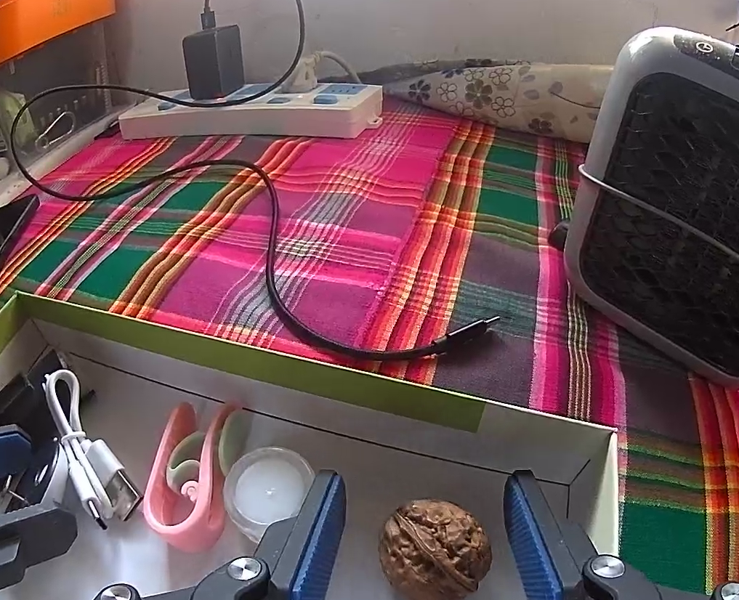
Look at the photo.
The point at 196,78 is at a depth of 35.1 cm.
The estimated depth of the point at 423,278 from the camera is 20.4 cm.
In this image, the depth of the point at 621,412 is roughly 14.7 cm.
A string stretched from the point at 580,545 to the point at 621,412 would measure 9.2 cm.
Of the point at 392,58 and the point at 580,545, the one with the larger depth is the point at 392,58.
From the lens, the point at 517,538 is about 9.2 cm away.
A straight line from the point at 392,58 to the point at 370,418 would be 38.4 cm long.
From the point at 196,78 to the point at 423,278 it is 30.6 cm.
